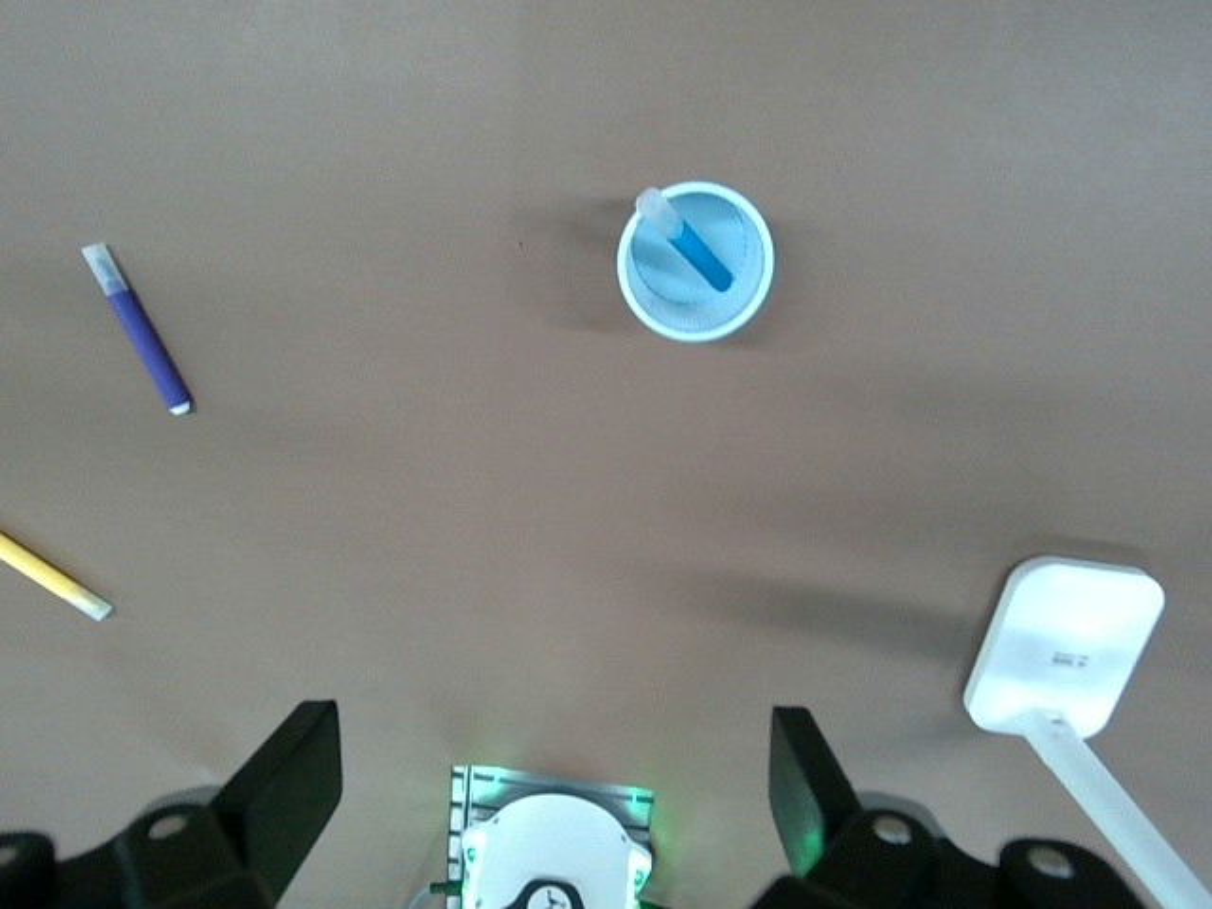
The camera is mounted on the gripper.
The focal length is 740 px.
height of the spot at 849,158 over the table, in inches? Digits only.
0.0
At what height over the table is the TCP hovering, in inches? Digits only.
15.9
